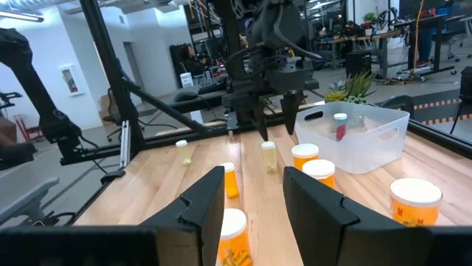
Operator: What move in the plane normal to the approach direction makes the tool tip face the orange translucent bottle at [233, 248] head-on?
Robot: 12 mm left; 156 mm down
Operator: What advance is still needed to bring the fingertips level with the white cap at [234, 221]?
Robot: About 122 mm
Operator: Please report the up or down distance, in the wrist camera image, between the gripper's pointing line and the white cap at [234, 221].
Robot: 131 mm down
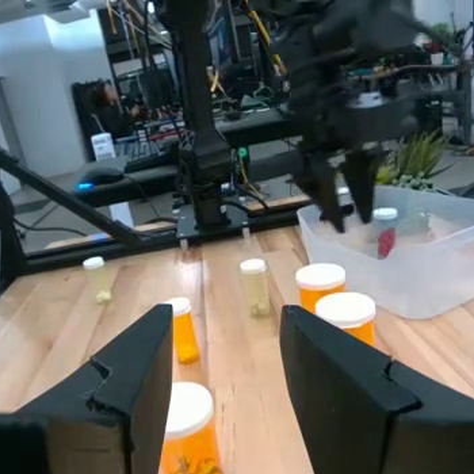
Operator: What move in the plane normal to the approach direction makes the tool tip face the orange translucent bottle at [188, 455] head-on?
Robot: 12 mm left; 156 mm down
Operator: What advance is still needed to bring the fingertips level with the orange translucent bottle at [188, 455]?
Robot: About 108 mm
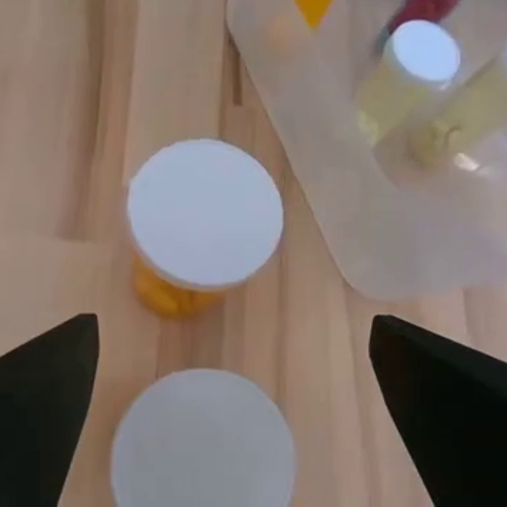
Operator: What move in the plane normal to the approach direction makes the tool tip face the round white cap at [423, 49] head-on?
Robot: 71 mm right; 66 mm up
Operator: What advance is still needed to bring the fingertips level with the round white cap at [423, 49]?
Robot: About 85 mm
